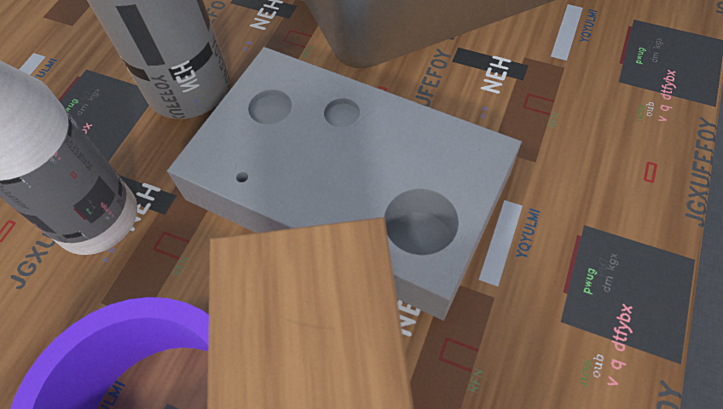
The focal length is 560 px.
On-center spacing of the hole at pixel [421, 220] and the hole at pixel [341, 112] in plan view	0.08 m
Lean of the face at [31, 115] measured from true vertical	22°
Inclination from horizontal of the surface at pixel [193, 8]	90°
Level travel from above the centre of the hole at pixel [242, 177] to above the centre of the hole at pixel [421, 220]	0.09 m
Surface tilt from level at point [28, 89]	68°
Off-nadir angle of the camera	29°
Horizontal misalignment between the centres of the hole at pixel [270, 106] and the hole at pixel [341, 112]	0.04 m
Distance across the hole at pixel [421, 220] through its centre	0.04 m
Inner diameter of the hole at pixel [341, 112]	0.02 m
